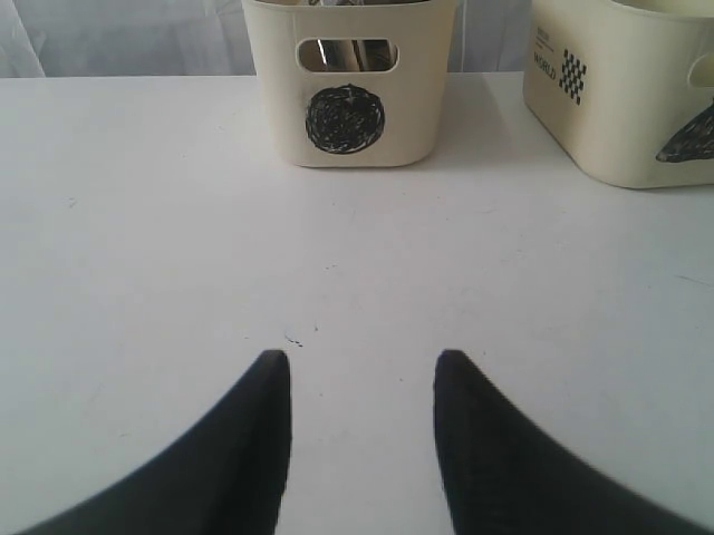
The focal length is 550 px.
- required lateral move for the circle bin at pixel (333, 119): left
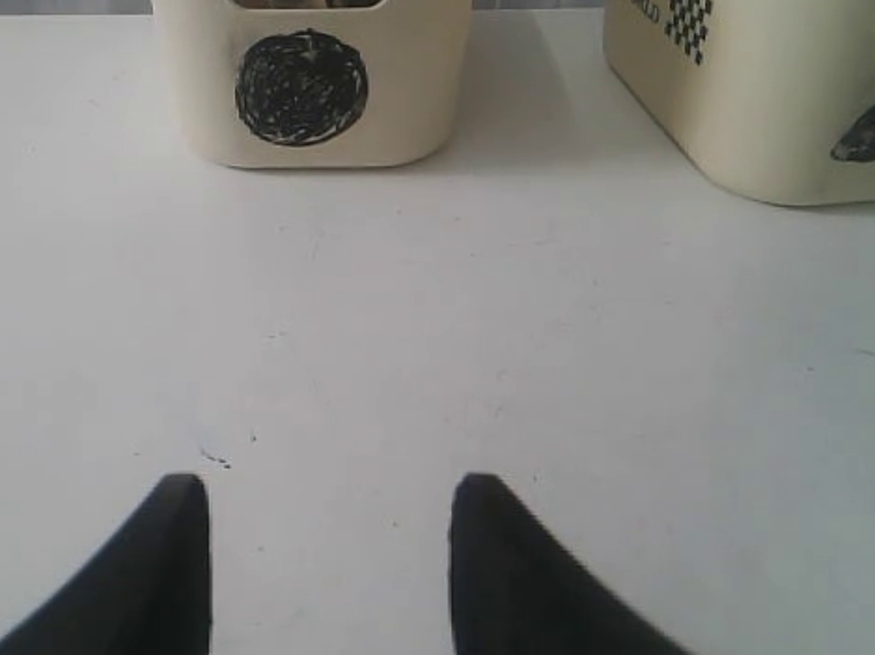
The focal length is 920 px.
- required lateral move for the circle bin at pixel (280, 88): left
